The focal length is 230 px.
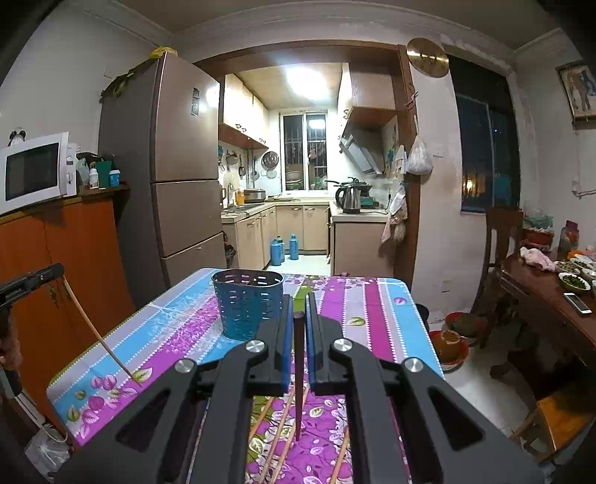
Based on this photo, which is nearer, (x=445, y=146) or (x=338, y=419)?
(x=338, y=419)

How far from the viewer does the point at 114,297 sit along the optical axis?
2.744 ft

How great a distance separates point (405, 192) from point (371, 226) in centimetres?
39.8

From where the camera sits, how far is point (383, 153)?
2.15 metres

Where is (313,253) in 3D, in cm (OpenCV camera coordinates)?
(20.6, 11.2, 345.7)

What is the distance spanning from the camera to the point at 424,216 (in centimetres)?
138.7

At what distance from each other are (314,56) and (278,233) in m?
2.48

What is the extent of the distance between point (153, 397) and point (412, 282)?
1.73 meters

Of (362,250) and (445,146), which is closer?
(445,146)

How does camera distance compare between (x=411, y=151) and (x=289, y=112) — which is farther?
(x=289, y=112)

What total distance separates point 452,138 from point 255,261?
2194 millimetres

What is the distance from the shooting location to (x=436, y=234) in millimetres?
1412

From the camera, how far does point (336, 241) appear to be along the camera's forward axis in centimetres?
181.1

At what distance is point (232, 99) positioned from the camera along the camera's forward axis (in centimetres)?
194.8

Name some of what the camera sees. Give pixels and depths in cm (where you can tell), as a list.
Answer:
- orange cabinet (67,253)
- fridge (179,175): 100.2 cm
- floor (467,389): 84.6 cm
- microwave (34,171)
- dark wooden side table (551,298)
- dark chopstick (298,376)

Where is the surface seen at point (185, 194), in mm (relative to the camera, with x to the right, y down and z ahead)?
(-595, -271, 1071)

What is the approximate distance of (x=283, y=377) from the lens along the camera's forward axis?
2.48 inches

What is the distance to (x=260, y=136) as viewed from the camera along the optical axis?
298.9 centimetres
